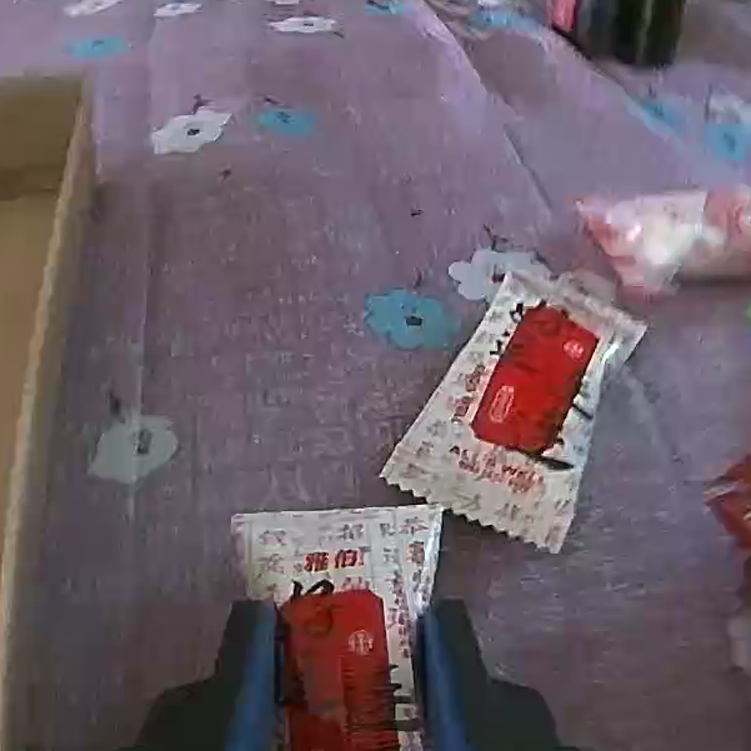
### Wider than 3 centimeters? I mean the red label at <532, 385>.
A) No B) Yes
A

### What is the distance between the camera and the red label at <532, 385>?
A) 52.0 centimeters B) 29.2 centimeters C) 16.4 centimeters
C

